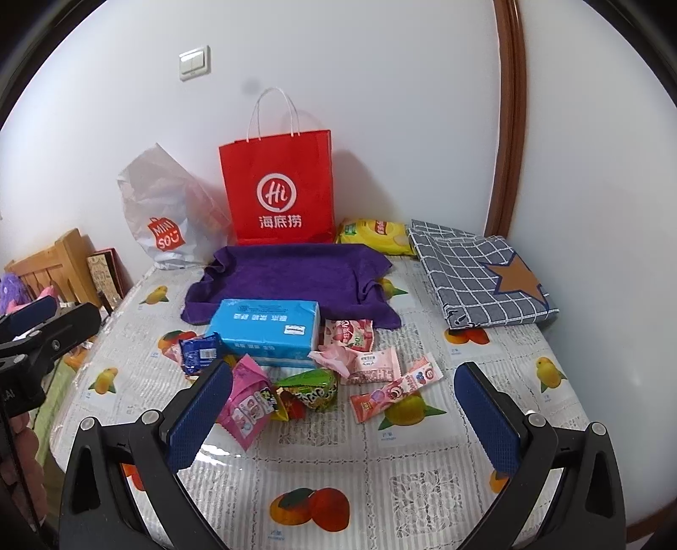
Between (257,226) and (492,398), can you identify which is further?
(257,226)

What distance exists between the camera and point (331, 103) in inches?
19.55

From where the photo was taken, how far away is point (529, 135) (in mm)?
442

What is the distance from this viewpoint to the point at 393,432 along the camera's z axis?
0.886 ft

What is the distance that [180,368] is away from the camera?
33.6 centimetres

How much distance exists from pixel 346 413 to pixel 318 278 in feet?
0.942

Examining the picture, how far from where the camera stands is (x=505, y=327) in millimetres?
401

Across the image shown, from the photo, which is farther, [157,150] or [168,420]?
[157,150]

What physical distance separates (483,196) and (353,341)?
1.882 feet

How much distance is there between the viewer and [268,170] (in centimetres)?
47.0

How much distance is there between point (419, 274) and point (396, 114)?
0.389 meters

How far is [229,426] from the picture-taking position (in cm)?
21.0

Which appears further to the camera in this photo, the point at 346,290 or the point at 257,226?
the point at 257,226

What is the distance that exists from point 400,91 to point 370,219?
350mm

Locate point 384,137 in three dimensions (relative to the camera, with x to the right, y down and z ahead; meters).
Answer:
(0.097, -0.362, 0.549)

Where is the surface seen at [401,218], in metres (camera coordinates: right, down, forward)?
(0.154, -0.187, 0.672)

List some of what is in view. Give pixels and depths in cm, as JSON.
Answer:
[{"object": "snack packets", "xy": [313, 381], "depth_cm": 26.9}, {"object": "blue tissue pack", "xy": [267, 330], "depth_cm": 33.0}]

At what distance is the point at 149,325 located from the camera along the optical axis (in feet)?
1.328
